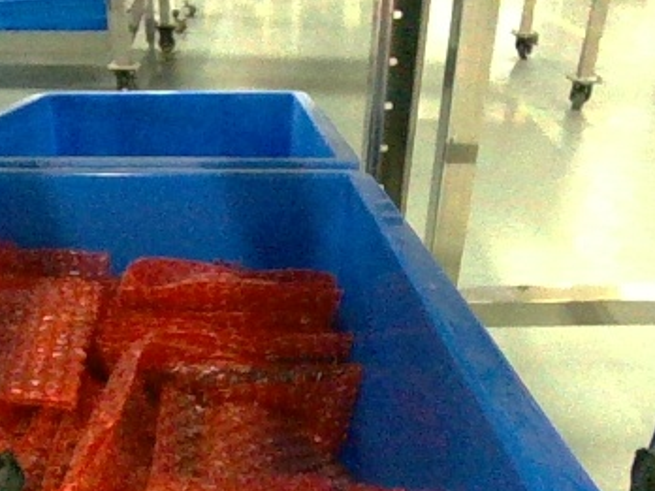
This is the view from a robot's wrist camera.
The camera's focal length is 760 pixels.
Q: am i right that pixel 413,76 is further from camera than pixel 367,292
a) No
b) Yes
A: b)
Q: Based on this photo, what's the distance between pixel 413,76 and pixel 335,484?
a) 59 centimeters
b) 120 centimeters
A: a)
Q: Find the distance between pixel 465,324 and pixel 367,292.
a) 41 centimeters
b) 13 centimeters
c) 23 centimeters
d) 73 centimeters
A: b)
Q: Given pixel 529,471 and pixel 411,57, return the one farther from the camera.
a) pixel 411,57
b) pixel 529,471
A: a)
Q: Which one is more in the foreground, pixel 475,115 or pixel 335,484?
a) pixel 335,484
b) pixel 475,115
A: a)
